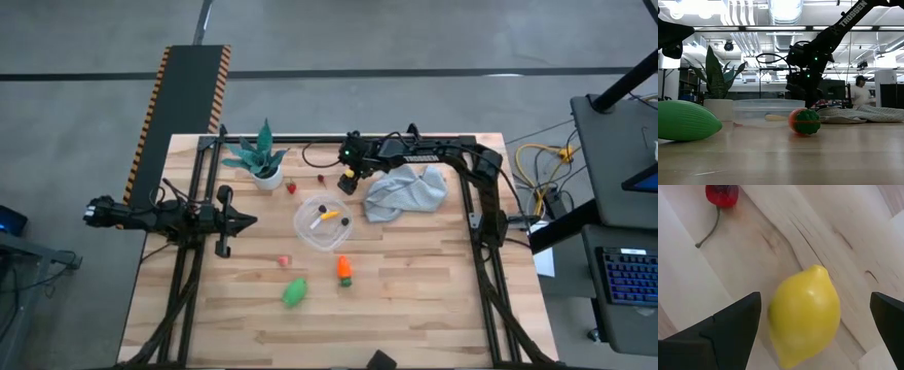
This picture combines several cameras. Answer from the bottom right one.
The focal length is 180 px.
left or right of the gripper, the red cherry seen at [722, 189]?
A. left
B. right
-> A
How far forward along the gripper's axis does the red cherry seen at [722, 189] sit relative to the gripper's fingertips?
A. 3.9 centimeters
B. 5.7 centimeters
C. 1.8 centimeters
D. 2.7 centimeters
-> A
